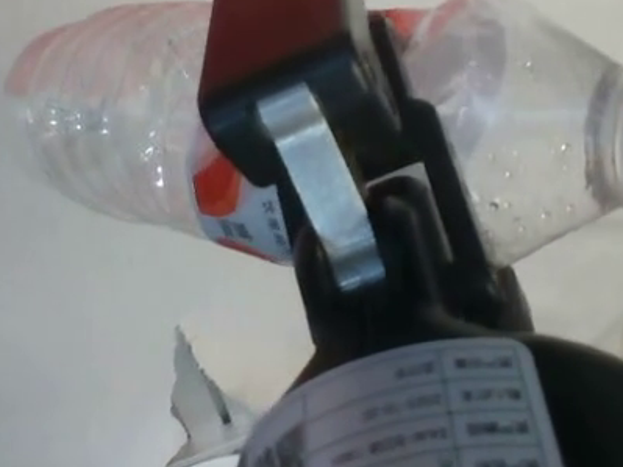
How far from the point at <202, 452> is the point at <16, 7>?
[a] 23 cm [b] 49 cm

[b] 49 cm

The point at <164, 445> to the point at <131, 310>, how far?
[a] 4 cm [b] 41 cm [c] 19 cm [d] 9 cm

[c] 19 cm

Say how far the point at <189, 386> is from the point at <110, 424>.
[a] 3 cm [b] 4 cm [c] 7 cm

[c] 7 cm

How far off is the point at <131, 310> from whoever took this picture?
[a] 49 cm [b] 72 cm

[b] 72 cm

the depth at the point at <189, 386>?
[a] 291 cm [b] 81 cm [c] 43 cm [d] 153 cm

[b] 81 cm

Camera distance of the point at <164, 445>?
[a] 487 cm [b] 152 cm [c] 272 cm [d] 85 cm

[d] 85 cm

Depth of the point at <110, 424> from the viewer?
[a] 81 cm [b] 45 cm [c] 258 cm [d] 144 cm

[a] 81 cm

